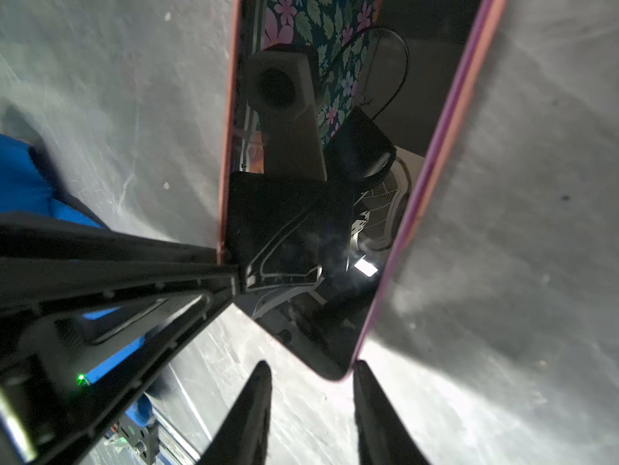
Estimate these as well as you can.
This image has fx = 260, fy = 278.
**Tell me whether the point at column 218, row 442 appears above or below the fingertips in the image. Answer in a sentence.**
The point at column 218, row 442 appears below the fingertips in the image.

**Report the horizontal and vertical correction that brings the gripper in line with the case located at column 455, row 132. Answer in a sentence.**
For the TCP to aim directly at the case located at column 455, row 132, the required in-plane correction is 2 in to the right and 3 in up.

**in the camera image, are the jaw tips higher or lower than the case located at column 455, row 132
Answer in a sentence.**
The jaw tips are lower in the camera image.

